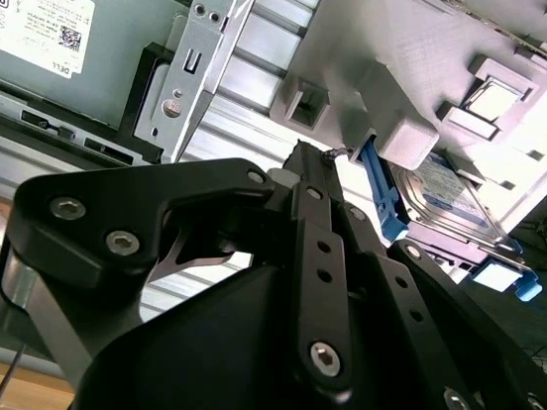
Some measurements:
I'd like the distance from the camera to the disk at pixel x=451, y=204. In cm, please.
28.6 cm
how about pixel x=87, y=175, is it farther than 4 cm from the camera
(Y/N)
Y
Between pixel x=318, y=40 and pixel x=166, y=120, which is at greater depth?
pixel x=318, y=40
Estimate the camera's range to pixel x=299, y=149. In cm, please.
15.6 cm
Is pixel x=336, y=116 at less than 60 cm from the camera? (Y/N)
Y
